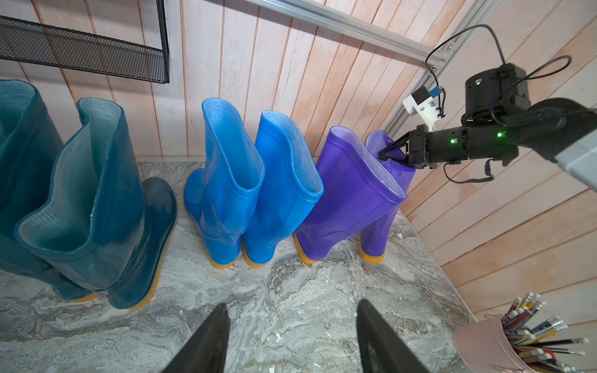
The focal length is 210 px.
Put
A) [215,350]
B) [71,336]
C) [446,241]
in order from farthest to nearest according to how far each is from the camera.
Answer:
[446,241] > [71,336] > [215,350]

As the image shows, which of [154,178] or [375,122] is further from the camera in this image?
[375,122]

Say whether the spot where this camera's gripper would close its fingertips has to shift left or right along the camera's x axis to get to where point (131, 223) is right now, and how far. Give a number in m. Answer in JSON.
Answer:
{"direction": "left", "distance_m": 0.188}

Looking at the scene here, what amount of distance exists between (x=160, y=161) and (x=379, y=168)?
51.1 cm

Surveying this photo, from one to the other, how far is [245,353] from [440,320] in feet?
1.559

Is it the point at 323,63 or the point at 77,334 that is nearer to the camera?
the point at 77,334

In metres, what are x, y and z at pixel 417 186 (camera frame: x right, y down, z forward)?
(0.444, -0.015, 0.747)

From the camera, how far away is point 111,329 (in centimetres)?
32.1

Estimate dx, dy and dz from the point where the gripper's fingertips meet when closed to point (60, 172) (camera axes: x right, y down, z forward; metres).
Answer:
(-0.191, -0.065, 0.076)

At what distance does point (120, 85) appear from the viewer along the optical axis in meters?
0.426

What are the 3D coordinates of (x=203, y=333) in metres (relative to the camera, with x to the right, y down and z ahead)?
(-0.032, 0.047, 0.074)

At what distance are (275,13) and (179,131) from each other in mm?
339

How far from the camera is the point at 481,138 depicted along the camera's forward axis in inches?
13.19

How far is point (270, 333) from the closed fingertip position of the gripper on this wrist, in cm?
35.0

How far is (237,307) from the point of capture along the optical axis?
392mm

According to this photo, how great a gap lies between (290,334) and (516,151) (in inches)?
18.39

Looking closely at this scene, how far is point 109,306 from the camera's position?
0.336 metres

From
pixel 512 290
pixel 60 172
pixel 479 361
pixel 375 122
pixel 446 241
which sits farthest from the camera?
pixel 375 122

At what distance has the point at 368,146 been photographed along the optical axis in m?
0.476

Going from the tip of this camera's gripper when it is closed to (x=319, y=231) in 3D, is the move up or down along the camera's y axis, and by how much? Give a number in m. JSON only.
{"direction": "down", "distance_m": 0.027}

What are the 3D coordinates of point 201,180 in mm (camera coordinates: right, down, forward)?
(-206, -21, 472)

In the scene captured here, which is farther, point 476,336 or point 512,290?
point 512,290

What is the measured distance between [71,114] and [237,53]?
0.359m

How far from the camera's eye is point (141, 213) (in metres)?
0.278

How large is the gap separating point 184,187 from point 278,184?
12.45 inches

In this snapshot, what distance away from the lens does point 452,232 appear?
66.0cm

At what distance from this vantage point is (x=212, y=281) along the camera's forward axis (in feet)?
1.329
